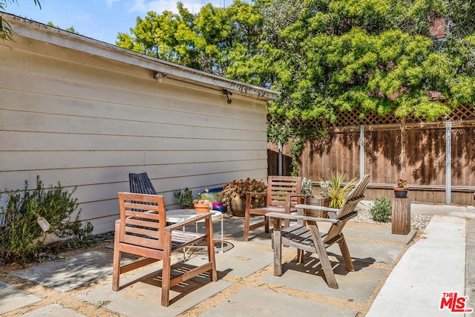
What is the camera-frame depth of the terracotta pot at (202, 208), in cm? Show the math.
Edge pixels: (194, 208), (210, 208)
Real size parallel to the image plane: about 19.2 cm
Size in the image = 210 - 194 = 16 px
Focal length: about 340 px
Distance = focal length * real size / size in the image = 340 * 19.2 / 16 = 408.0 cm
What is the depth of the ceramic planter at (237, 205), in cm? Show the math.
Edge pixels: (238, 194), (238, 216)
Real size parallel to the image plane: about 42.3 cm
Size in the image = 216 - 194 = 22 px
Distance = focal length * real size / size in the image = 340 * 42.3 / 22 = 653.7 cm
